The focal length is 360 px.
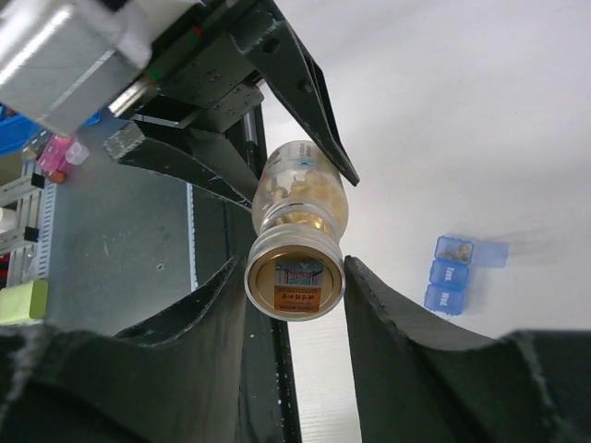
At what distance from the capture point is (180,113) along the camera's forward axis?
0.618ft

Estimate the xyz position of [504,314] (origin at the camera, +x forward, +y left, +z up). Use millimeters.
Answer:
(385, -225, -105)

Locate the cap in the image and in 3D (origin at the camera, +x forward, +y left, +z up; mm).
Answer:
[294, 281], at (137, 1, -24)

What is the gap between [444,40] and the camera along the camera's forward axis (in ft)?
1.661

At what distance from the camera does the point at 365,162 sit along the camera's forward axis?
1.640ft

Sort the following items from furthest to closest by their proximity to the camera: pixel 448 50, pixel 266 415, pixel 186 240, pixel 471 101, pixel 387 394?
pixel 186 240 > pixel 448 50 > pixel 471 101 > pixel 266 415 > pixel 387 394

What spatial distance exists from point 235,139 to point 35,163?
49.3cm

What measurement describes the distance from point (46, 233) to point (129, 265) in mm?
250

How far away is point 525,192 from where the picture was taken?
411mm

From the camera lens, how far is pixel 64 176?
0.742 m

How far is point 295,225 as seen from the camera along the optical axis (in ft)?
0.462

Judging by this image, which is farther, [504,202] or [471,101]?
[471,101]

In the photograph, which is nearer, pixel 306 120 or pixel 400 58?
pixel 306 120

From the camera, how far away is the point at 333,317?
8.4 centimetres

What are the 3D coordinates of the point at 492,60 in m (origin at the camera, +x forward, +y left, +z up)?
(0.471, -0.258, 0.207)

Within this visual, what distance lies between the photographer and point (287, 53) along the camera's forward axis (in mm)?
152

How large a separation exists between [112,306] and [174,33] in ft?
1.862

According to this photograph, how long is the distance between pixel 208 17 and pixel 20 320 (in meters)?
0.719
